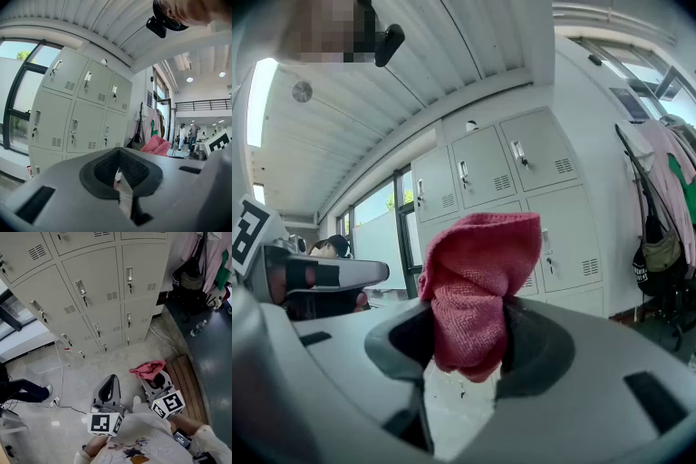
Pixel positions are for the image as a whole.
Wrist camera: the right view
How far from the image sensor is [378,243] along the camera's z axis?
229.7 centimetres

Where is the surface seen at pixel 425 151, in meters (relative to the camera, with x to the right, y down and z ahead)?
(-0.573, -1.182, 1.809)

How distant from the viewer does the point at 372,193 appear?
242.0 centimetres

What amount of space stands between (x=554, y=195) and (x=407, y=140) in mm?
1943

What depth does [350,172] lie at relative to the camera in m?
2.14

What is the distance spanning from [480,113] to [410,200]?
154.5 centimetres

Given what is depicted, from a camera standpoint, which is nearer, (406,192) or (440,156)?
(440,156)

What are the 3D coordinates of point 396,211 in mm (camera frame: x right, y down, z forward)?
(-1076, -323, 2044)

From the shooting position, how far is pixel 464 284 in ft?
0.24

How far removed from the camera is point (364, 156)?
193.7cm

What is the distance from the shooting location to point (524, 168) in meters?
0.58

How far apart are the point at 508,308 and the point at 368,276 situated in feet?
0.46

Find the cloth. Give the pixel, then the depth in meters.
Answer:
(473, 282), 0.072 meters

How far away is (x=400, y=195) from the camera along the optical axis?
2090mm

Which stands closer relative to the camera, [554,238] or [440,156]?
[554,238]

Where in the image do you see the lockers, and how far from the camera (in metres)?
[523, 182], 0.583 metres

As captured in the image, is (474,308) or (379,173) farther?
(379,173)

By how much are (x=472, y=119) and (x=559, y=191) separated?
1.34m

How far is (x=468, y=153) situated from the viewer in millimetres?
704
